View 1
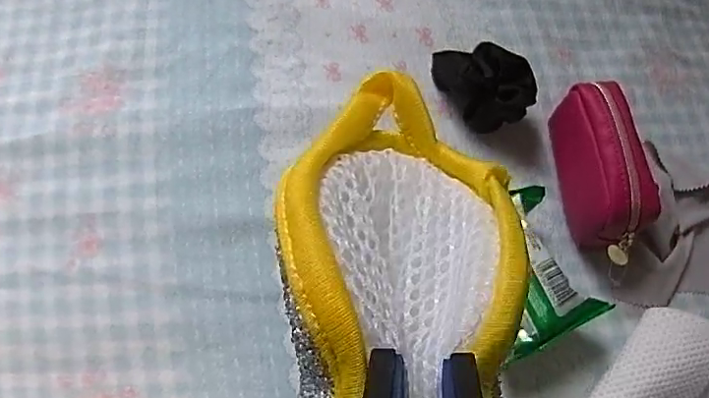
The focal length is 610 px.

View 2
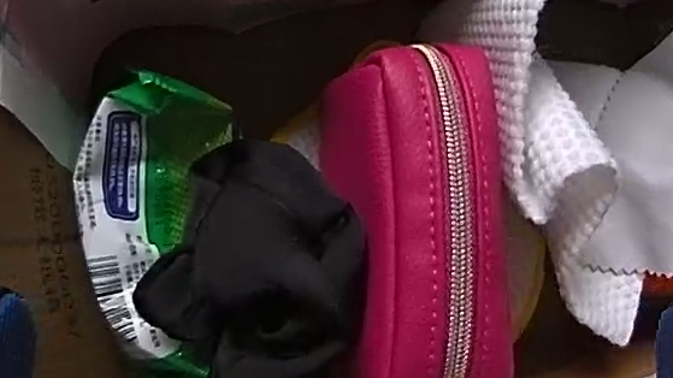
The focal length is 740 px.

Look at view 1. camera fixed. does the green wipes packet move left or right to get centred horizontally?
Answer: left
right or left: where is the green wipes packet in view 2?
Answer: left
